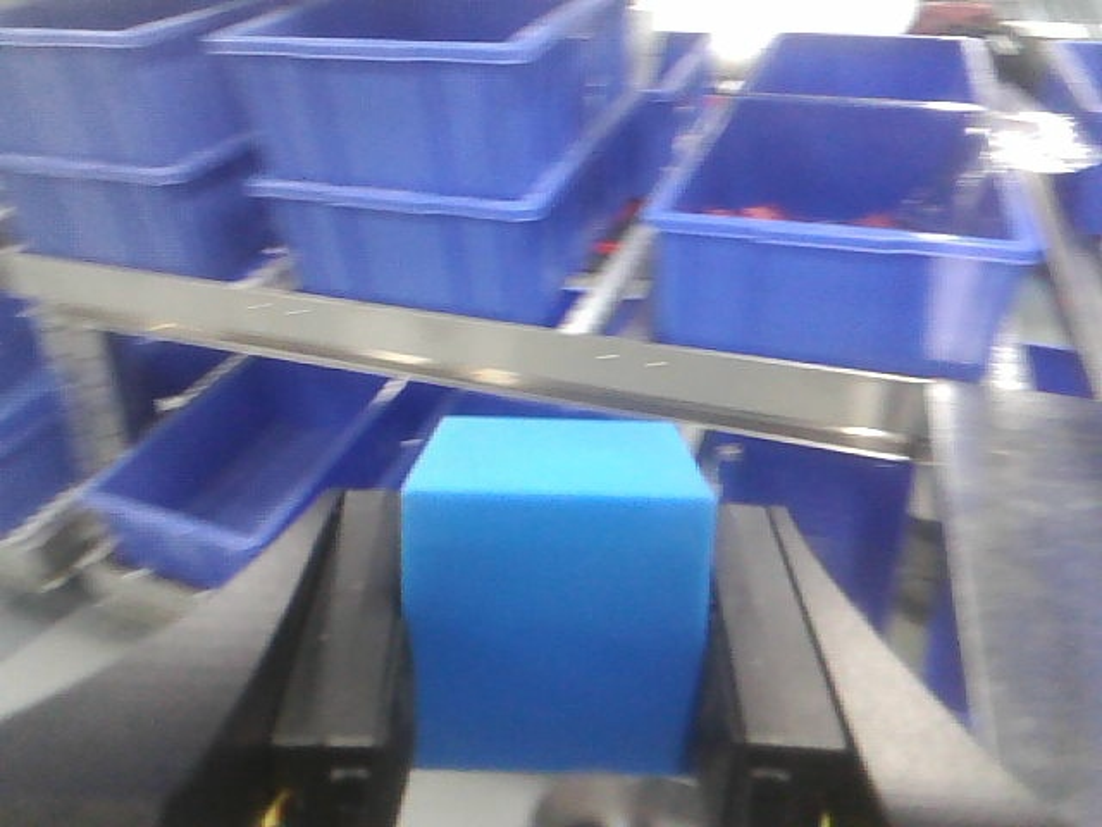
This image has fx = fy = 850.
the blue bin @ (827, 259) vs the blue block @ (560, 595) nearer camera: blue block
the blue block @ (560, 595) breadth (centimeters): 3
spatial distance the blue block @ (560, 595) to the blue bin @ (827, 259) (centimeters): 78
